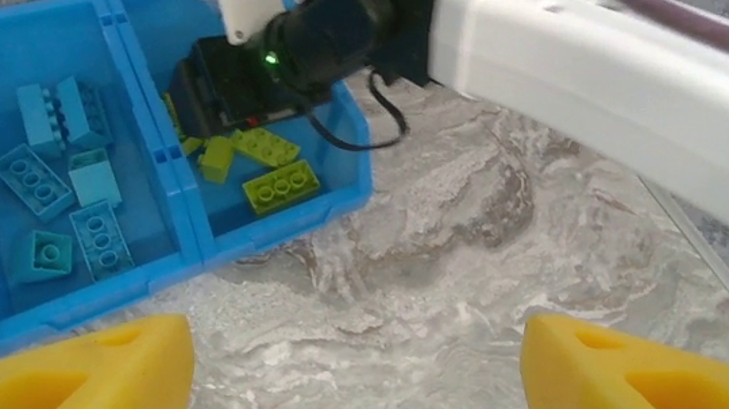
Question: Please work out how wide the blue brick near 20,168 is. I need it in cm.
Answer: 3.1 cm

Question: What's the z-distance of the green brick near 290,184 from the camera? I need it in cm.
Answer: 48.3 cm

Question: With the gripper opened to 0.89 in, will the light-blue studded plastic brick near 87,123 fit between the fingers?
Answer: No

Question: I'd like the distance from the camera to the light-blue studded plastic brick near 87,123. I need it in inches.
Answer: 18.0 in

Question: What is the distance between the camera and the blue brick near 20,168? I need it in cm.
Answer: 44.2 cm

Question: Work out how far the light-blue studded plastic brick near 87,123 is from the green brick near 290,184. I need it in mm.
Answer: 184 mm

